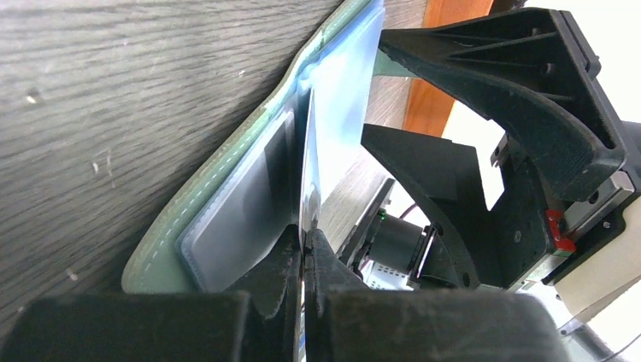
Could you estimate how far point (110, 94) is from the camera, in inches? about 2.5 inches
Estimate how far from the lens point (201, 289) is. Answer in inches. about 4.0 inches
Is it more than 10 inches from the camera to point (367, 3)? no
